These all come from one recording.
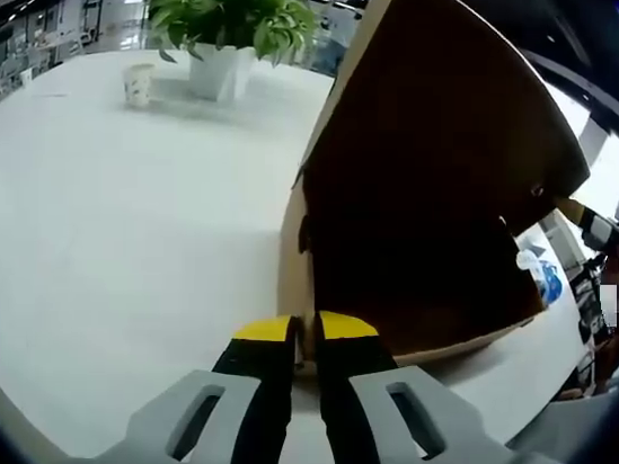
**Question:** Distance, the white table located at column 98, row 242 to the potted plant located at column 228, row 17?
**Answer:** 39.8 centimeters

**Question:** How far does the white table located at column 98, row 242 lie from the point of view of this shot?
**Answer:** 17.2 centimeters

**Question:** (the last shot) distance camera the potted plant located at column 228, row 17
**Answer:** 26.5 centimeters

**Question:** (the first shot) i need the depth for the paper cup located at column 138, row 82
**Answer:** 30.0 centimeters

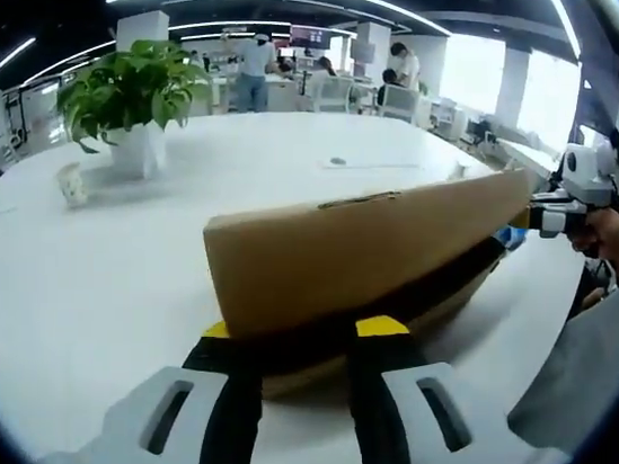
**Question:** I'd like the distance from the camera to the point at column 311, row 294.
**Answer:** 9.0 centimeters

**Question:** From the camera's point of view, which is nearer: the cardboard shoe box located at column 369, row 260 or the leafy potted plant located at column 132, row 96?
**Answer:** the cardboard shoe box

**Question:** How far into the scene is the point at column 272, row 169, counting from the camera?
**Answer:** 50.2 centimeters

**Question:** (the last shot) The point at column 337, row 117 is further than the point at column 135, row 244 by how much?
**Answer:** 71.1 centimeters

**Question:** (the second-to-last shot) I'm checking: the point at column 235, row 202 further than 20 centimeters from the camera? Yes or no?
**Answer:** yes

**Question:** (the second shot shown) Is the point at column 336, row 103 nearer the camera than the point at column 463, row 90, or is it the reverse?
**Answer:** the point at column 336, row 103

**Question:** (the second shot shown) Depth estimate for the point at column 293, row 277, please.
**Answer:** 8.5 centimeters

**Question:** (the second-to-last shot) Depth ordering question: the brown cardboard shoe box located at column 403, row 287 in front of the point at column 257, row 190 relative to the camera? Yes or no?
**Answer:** yes

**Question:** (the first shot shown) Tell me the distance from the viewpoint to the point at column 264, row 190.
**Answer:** 29.0 centimeters

